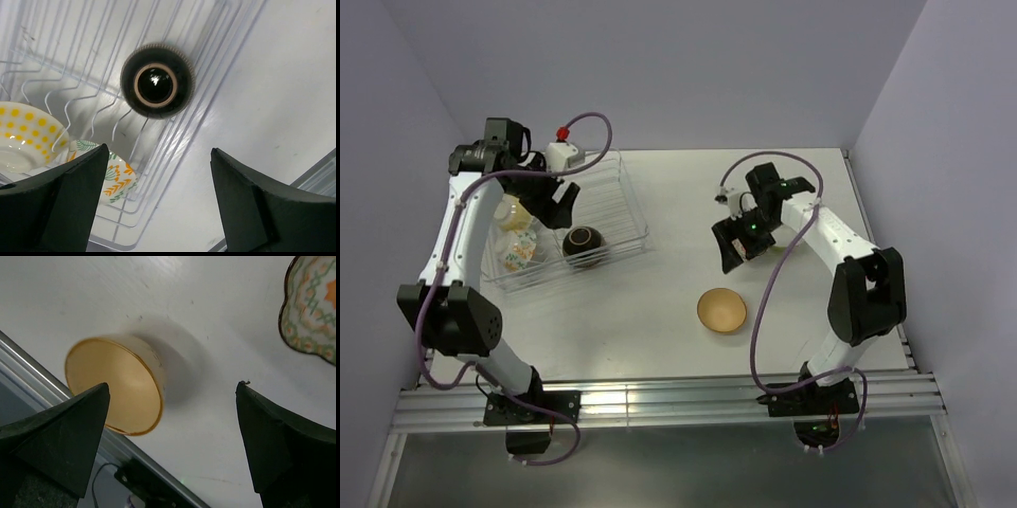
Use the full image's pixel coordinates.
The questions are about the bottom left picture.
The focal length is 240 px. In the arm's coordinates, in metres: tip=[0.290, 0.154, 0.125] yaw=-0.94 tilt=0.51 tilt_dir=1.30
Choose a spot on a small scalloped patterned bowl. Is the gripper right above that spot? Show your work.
Small scalloped patterned bowl: pixel (333, 304)
Where the gripper would land: (212, 328)
Error right in the image ≈ 0.098 m
Error up in the image ≈ 0.035 m
Image right, in the arm's axes = (cos(yaw), sin(yaw)) = (cos(-0.94), sin(-0.94)) = (0.590, -0.808)
Image up, in the arm's axes = (-sin(yaw), cos(yaw)) = (0.808, 0.590)
Move = error right × image right + error up × image up = 0.098 × (0.590, -0.808) + 0.035 × (0.808, 0.590) = (0.086, -0.059) m
New position = tip + move = (0.290, 0.154) + (0.086, -0.059) = (0.376, 0.095) m
Distance to move = √(0.086² + (-0.059)²) = 0.104 m
Lined up (within 0.02 m)? 0.104 ≥ 0.02, so no
